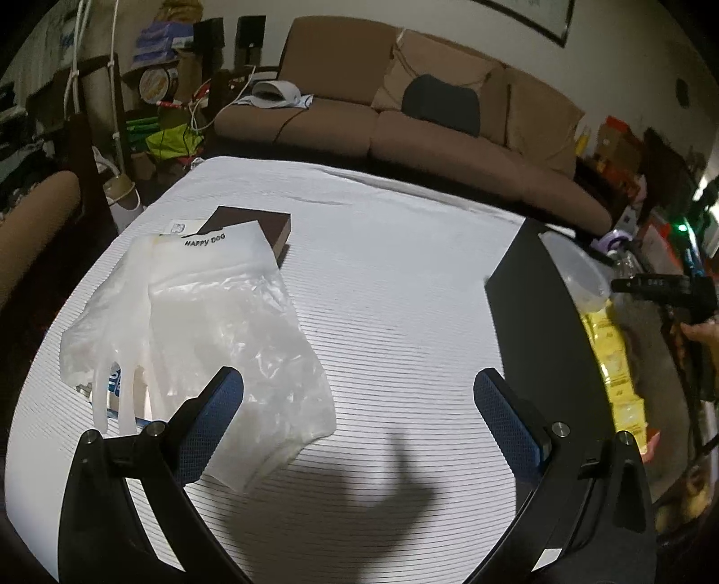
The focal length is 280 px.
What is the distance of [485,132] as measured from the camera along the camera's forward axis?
1150 millimetres

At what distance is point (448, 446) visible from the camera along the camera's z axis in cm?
20.2

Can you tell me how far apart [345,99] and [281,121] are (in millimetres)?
529

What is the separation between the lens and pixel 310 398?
0.611 ft

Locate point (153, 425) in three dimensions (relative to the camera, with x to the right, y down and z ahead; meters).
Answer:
(-0.063, 0.042, 0.061)

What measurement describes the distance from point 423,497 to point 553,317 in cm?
18.8

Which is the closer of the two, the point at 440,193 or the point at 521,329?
the point at 521,329

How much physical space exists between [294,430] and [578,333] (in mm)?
222

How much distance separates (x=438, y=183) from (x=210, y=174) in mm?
754

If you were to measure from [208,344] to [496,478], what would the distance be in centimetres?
26.6

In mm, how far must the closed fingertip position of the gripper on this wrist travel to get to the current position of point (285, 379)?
78

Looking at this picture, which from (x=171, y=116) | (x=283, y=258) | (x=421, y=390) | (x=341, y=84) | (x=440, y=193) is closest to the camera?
(x=421, y=390)

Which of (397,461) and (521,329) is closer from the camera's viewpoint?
(397,461)

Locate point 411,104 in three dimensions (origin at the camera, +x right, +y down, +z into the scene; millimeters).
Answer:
(246, -843, 1038)

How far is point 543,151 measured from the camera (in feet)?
3.685

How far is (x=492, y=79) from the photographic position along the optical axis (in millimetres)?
1013

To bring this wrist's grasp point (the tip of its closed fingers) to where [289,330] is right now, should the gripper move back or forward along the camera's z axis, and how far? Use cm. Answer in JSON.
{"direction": "forward", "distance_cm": 8.7}

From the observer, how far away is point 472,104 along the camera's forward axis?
3.383ft

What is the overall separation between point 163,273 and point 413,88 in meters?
1.290

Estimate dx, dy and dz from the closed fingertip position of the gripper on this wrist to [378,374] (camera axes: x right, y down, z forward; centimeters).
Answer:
(1.9, 4.1, 11.1)

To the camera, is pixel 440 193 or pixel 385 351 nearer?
pixel 385 351

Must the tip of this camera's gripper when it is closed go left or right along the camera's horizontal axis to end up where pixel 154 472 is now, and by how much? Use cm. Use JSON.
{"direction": "left", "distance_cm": 5.0}

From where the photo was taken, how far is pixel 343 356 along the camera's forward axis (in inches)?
9.76

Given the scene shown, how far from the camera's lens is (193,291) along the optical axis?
0.202m

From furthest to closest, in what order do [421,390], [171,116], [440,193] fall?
[171,116] > [440,193] > [421,390]

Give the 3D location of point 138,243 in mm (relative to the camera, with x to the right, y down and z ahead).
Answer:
(-248, -54, 240)

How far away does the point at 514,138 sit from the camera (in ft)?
3.707
